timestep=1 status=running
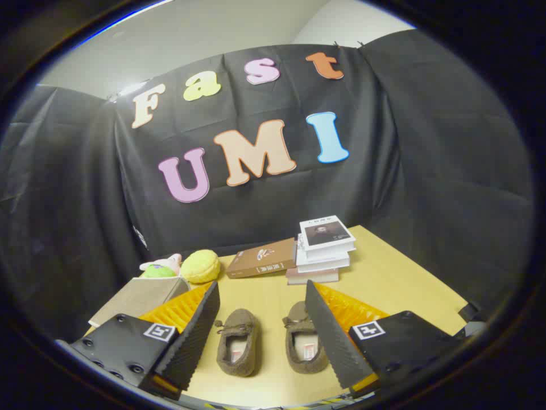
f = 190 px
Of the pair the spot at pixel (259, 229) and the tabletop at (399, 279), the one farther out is the spot at pixel (259, 229).
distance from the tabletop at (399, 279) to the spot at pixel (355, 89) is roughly 105.4 cm
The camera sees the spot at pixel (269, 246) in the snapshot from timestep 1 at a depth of 75.1 cm.
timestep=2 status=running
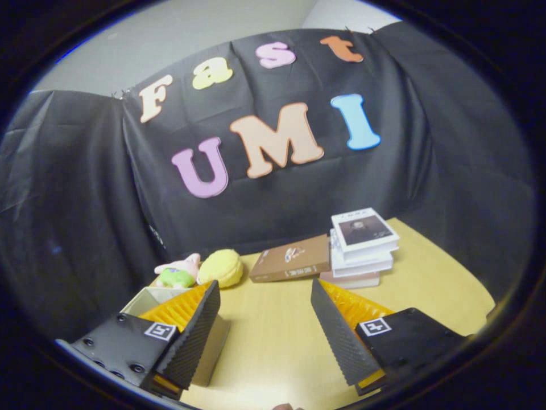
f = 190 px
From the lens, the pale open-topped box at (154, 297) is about 35.3 cm away.
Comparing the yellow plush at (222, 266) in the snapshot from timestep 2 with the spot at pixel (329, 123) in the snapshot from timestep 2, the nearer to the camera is the yellow plush at (222, 266) in the snapshot from timestep 2.
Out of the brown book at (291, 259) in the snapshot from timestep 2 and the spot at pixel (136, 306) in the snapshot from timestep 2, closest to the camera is the spot at pixel (136, 306) in the snapshot from timestep 2.
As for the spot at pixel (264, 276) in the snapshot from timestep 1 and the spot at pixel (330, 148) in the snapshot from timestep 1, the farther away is the spot at pixel (330, 148) in the snapshot from timestep 1.
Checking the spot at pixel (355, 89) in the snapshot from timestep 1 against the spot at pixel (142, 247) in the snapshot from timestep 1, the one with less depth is the spot at pixel (355, 89) in the snapshot from timestep 1.
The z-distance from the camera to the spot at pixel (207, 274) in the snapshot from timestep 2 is 54.3 cm.
